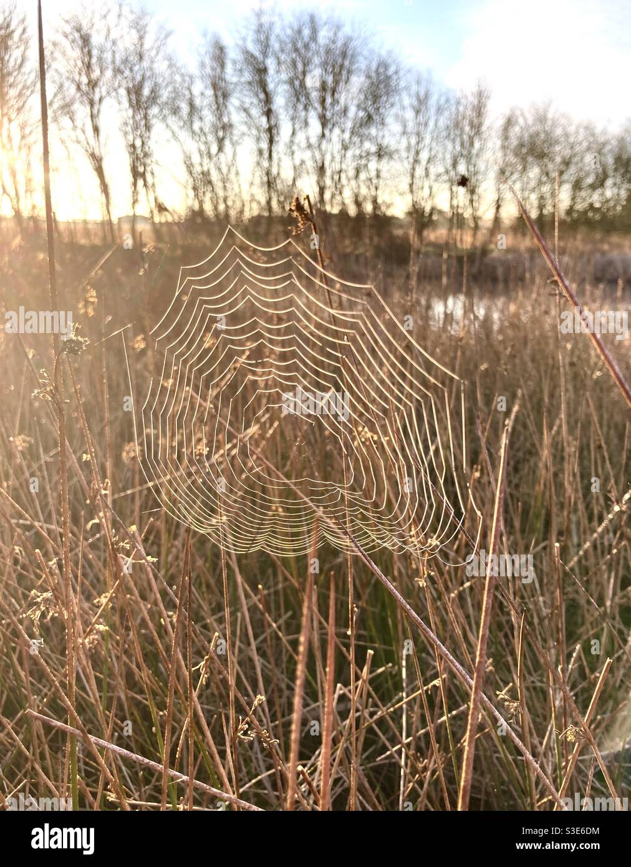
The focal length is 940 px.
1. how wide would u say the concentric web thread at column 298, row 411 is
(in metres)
0.280 metres or so.
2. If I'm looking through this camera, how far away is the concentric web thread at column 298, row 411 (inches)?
That's 25.8 inches.
